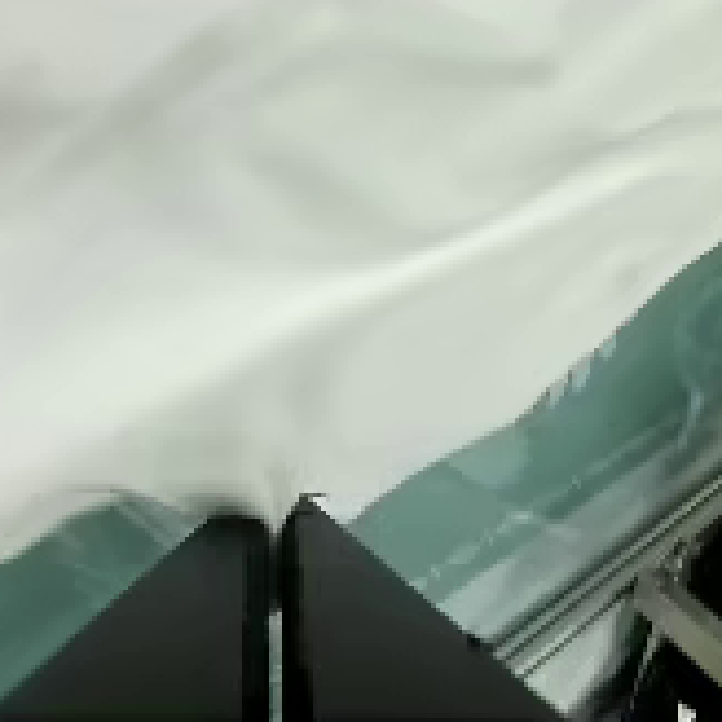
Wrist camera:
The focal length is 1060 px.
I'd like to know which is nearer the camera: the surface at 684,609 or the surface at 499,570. surface at 499,570
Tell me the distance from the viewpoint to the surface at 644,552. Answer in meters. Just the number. 0.575
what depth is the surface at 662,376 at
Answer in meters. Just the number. 0.507
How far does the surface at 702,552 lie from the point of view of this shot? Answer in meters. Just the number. 0.628
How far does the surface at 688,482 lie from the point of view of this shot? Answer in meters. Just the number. 0.600
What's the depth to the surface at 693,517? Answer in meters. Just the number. 0.604
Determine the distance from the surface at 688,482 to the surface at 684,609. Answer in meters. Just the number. 0.071
